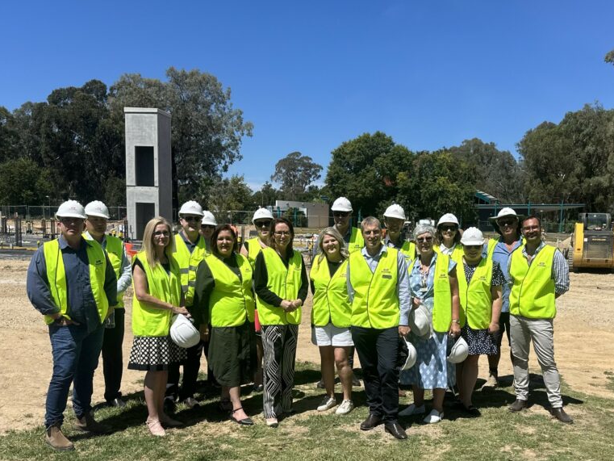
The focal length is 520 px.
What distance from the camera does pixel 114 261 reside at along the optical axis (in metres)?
4.90

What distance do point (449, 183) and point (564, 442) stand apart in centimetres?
4576

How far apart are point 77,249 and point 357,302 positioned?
7.51 feet

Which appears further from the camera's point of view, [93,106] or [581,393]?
[93,106]

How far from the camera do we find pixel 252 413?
4.98m

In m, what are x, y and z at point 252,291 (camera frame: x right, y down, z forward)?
(-0.49, 0.56, 4.76)

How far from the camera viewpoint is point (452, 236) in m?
5.35

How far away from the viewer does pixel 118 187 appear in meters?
55.5

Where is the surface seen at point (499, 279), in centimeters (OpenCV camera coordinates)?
(176, 45, 485)

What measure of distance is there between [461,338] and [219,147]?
163 feet

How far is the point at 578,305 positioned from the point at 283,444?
11.0 meters

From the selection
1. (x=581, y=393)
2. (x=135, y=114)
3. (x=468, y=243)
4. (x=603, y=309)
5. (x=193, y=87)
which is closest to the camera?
(x=468, y=243)

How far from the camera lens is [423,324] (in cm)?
450

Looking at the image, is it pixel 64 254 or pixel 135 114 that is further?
pixel 135 114

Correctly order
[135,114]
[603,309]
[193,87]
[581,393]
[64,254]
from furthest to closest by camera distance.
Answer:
[193,87], [135,114], [603,309], [581,393], [64,254]

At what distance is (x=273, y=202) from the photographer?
235 ft

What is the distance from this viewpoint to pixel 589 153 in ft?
173

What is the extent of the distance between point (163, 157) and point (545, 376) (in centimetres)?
2785

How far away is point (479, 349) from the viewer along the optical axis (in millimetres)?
4783

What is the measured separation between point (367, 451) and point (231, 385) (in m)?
1.30

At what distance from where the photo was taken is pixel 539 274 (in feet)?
15.6

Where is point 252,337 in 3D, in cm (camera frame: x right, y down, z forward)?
(-49, 97, 476)
